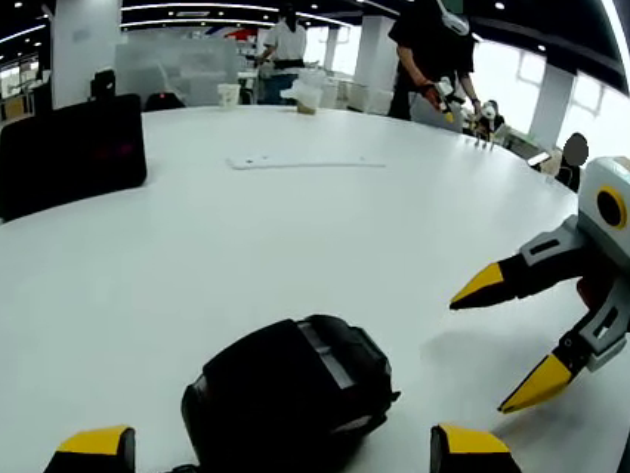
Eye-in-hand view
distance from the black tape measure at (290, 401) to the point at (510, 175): 114.9 cm
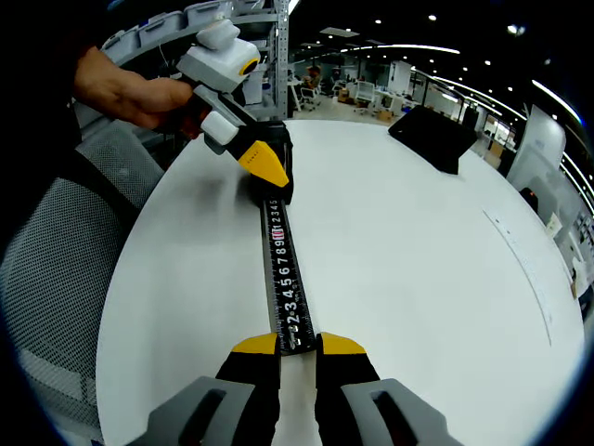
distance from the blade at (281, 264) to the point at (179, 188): 21.5 cm
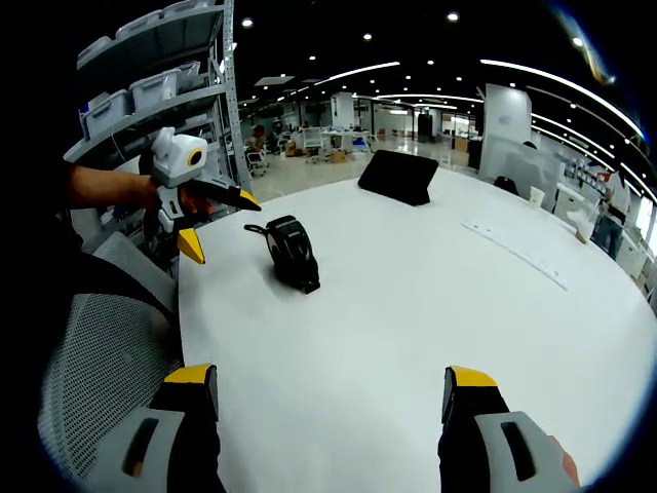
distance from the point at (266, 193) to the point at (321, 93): 396.4 cm
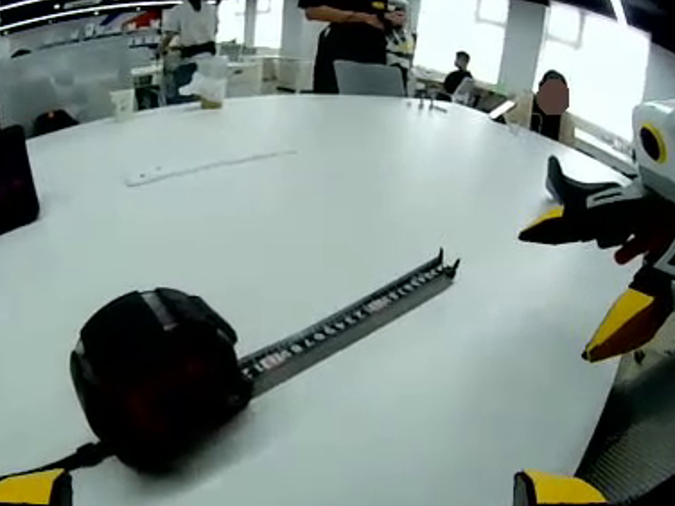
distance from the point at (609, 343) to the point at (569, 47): 571.2 cm
